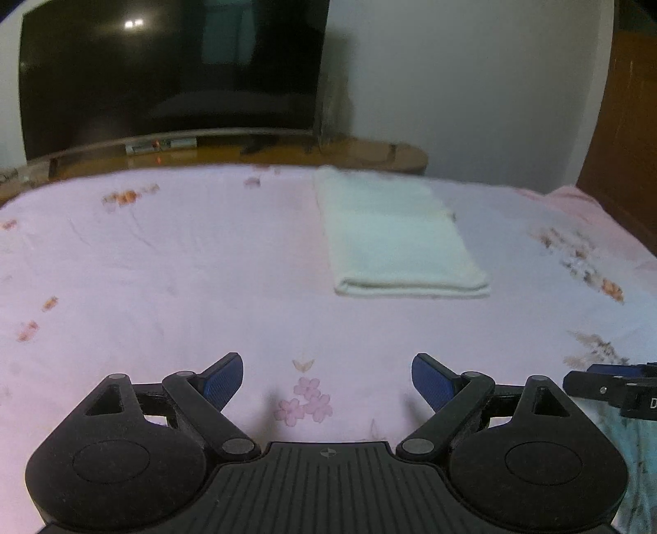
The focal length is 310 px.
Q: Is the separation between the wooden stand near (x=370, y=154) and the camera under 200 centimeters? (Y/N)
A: Y
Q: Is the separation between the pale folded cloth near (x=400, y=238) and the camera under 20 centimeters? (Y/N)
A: N
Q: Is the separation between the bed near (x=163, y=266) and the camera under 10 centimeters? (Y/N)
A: N
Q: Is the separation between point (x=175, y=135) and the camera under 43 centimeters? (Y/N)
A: N
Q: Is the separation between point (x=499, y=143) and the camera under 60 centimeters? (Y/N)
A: N
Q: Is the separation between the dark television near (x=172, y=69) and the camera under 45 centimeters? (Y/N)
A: N
